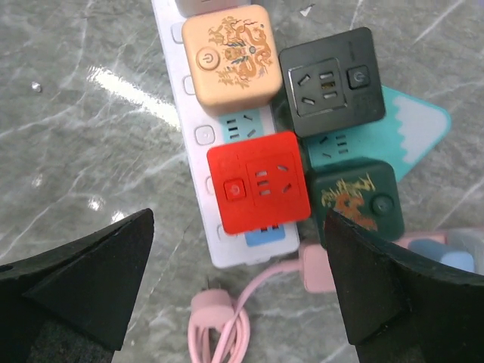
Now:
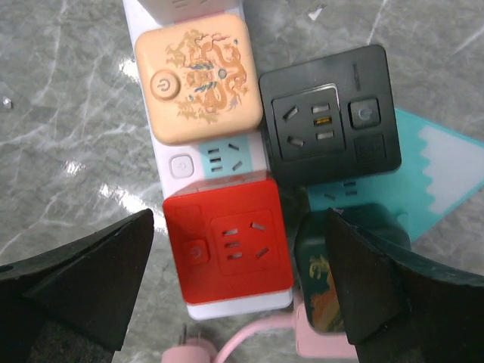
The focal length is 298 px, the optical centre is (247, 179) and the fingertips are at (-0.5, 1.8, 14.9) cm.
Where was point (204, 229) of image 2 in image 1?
[241, 172]
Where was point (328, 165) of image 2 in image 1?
[333, 117]
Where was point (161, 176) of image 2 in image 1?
[187, 144]
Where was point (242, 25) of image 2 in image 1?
[265, 13]
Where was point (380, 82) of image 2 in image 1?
[369, 55]
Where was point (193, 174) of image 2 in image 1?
[215, 141]
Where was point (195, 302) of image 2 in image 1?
[234, 232]
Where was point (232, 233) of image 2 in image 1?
[262, 174]
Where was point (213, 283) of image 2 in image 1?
[248, 215]
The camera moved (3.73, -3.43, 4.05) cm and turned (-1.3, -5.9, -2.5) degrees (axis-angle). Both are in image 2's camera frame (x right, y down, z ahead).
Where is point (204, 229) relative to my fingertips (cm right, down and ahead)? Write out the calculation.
Same point in image 1: (241, 172)
Lens distortion: small
Corrected for the turn = (241, 172) rotated by (1.3, 5.9, 2.5) degrees = (272, 166)
Parallax in x = 272 - 204 = 68 px
Pixels from centre = 272 - 247 = 25 px
Depth = (focal length * move right - pixels from centre * move ahead) / parallax = (298 * 3.73 - 25 * 4.05) / 68 = (1111.54 - 101.25) / 68 = 1010.29 / 68 = 14.9 cm
Right of the camera = (x - centre x) * depth / focal length = (204 - 247) * 14.9 / 298 = -2.2 cm
Down from the camera = (y - centre y) * depth / focal length = (229 - 179) * 14.9 / 298 = 2.5 cm
From the fingertips = (right, down, depth) - fingertips = (-2.2, 2.5, 14.9) - (-0.5, 1.8, 14.9) = (-1.7, 0.7, 0.0) cm
Between the fingers? yes
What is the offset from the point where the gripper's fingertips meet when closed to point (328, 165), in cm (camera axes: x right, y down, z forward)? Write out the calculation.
Same point in image 1: (333, 117)
Lens distortion: small
Corrected for the turn = (333, 117) rotated by (1.3, 5.9, 2.5) degrees = (371, 112)
Parallax in y = 112 - 165 = -53 px
Pixels from centre = 112 - 179 = -67 px
Depth = (focal length * move down - pixels from centre * move ahead) / parallax = (298 * (-3.43) - (-67) * 4.05) / (-53) = (-1022.14 - (-271.35)) / (-53) = -750.79 / (-53) = 14.2 cm
Right of the camera = (x - centre x) * depth / focal length = (328 - 247) * 14.2 / 298 = 3.9 cm
Down from the camera = (y - centre y) * depth / focal length = (165 - 179) * 14.2 / 298 = -0.7 cm
From the fingertips = (right, down, depth) - fingertips = (3.9, -0.7, 14.2) - (-0.5, 1.8, 14.9) = (4.4, -2.5, -0.7) cm
Between the fingers? no
